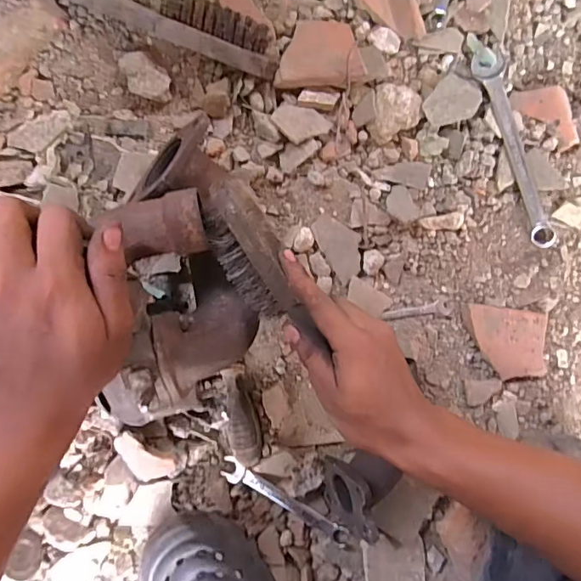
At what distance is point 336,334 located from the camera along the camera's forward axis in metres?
0.355

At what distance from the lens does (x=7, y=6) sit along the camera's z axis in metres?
0.471

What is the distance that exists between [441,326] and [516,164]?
187mm

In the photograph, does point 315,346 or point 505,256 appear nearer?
point 315,346

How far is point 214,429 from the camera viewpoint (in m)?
0.490

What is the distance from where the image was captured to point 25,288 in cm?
27.6

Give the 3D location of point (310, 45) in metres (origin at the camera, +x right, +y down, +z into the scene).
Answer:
(0.020, -0.247, 0.465)

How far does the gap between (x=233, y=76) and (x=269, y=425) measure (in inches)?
13.96

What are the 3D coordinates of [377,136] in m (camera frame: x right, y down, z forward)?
(0.091, -0.160, 0.480)

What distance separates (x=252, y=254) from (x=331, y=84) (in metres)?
0.211

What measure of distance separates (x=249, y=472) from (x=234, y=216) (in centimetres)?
27.9

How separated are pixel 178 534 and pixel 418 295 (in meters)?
0.327

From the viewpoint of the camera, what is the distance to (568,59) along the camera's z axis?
1.560 feet

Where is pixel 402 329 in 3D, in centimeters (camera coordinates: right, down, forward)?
(11.8, 4.1, 50.1)

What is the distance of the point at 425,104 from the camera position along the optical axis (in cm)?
48.0

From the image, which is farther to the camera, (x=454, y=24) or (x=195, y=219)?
(x=454, y=24)

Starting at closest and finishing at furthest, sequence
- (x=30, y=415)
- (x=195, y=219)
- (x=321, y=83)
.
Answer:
(x=30, y=415), (x=195, y=219), (x=321, y=83)

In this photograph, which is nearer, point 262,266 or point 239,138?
point 262,266

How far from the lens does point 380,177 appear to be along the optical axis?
48.5 cm

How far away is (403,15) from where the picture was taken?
470 millimetres

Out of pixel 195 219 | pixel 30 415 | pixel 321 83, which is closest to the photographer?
pixel 30 415

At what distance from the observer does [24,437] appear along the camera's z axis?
0.957 ft

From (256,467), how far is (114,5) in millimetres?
472
